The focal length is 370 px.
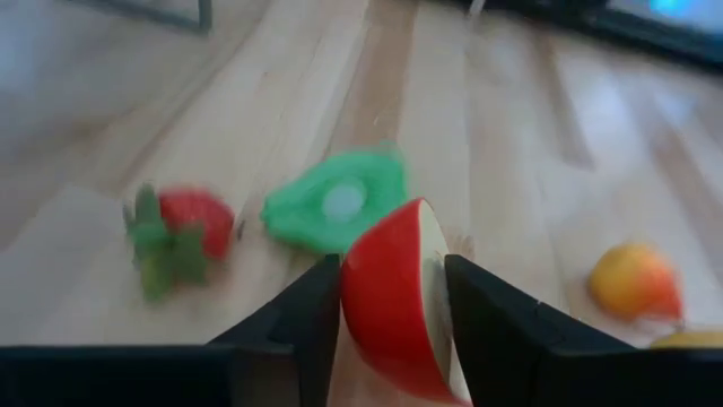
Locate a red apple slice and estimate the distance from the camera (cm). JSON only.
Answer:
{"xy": [395, 296], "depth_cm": 8.5}

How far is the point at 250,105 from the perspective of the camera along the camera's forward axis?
0.206m

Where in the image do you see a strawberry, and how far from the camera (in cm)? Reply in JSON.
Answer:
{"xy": [186, 226], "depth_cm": 12.1}

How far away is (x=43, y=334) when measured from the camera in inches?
4.57

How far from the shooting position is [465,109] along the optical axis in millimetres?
247

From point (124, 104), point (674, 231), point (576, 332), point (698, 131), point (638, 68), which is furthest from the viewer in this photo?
point (638, 68)

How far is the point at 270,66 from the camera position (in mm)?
233

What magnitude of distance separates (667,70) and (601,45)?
0.225 ft

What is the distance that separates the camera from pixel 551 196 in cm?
20.9

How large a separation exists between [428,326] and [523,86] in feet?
0.851

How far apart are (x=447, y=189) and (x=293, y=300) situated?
0.451 ft

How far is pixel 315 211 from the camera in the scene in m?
0.146

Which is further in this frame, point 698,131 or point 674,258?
point 698,131

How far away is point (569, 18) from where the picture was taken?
0.362 meters

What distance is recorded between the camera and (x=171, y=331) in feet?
0.407

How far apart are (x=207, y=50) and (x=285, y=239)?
0.495 ft

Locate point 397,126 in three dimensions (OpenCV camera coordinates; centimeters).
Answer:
(2.0, -4.9, 22.0)

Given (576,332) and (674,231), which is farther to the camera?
(674,231)

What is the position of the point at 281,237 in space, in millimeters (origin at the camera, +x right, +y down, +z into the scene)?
(-35, 13, 156)

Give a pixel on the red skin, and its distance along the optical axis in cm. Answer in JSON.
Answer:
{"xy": [351, 296], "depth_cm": 9.2}
